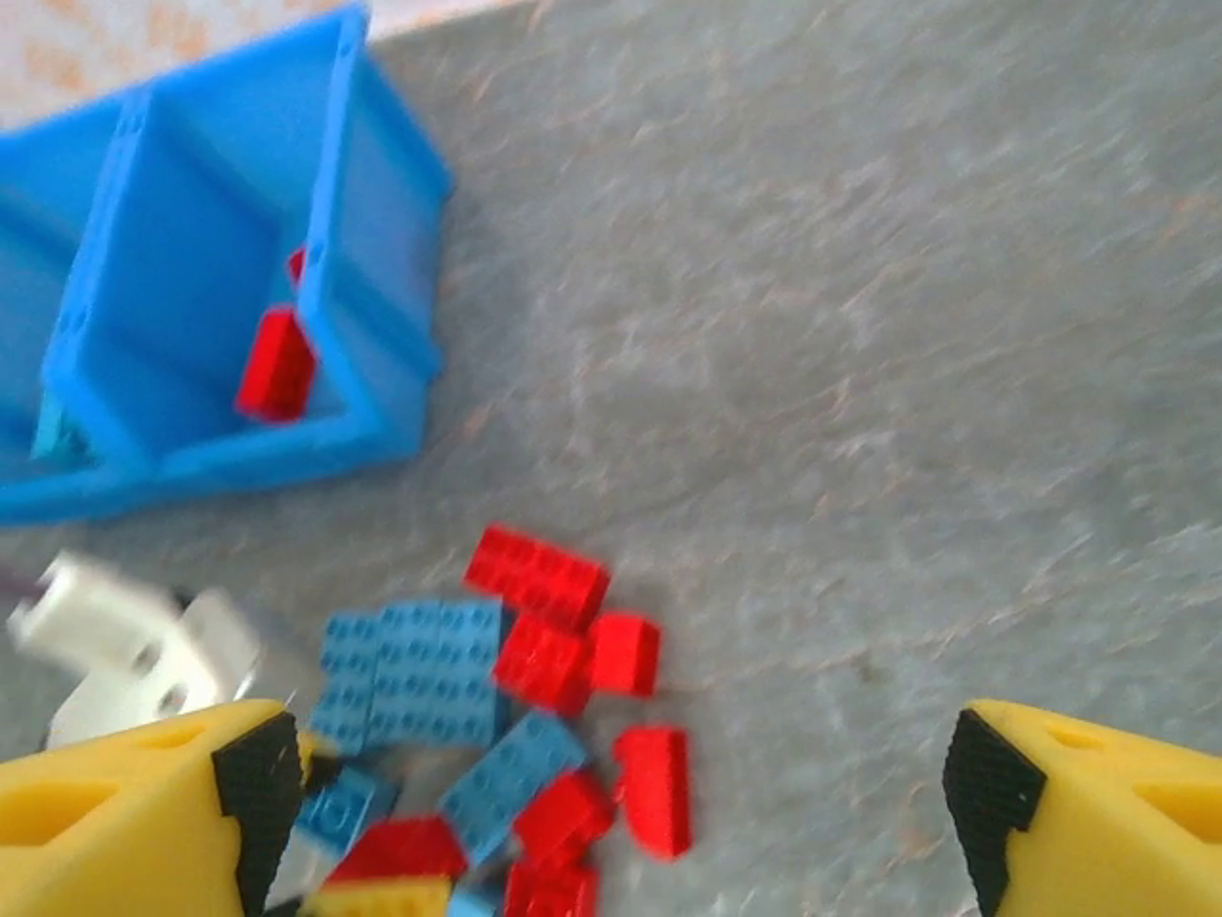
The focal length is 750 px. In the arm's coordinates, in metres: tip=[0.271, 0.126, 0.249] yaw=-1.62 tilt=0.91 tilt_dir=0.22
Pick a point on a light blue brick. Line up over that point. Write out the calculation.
Light blue brick: at (537, 749)
Going straight down, the gripper lands at: (814, 758)
Error right in the image ≈ -0.112 m
Error up in the image ≈ 0.004 m
Image right, in the arm's axes = (cos(yaw), sin(yaw)) = (cos(-1.62), sin(-1.62)) = (-0.049, -0.999)
Image up, in the arm's axes = (-sin(yaw), cos(yaw)) = (0.999, -0.049)
Move = error right × image right + error up × image up = -0.112 × (-0.049, -0.999) + 0.004 × (0.999, -0.049) = (0.009, 0.112) m
Goal = tip + move = (0.271, 0.126) + (0.009, 0.112) = (0.280, 0.238) m
Distance to move = √(0.009² + 0.112²) = 0.112 m
Lined up before moving (within 0.02 m)? 0.112 ≥ 0.02, so no
